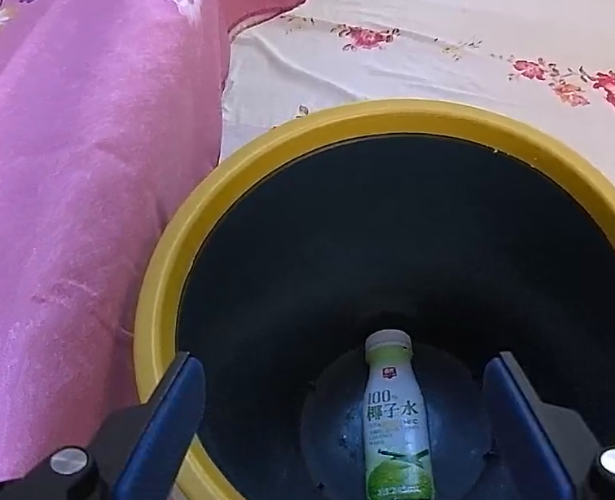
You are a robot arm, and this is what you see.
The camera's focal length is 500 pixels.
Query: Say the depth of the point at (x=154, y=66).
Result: 0.237 m
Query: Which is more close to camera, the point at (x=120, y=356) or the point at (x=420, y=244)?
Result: the point at (x=120, y=356)
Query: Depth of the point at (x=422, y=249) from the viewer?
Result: 0.315 m
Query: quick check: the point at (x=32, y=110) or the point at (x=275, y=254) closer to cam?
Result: the point at (x=32, y=110)
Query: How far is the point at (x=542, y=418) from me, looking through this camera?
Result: 0.085 m
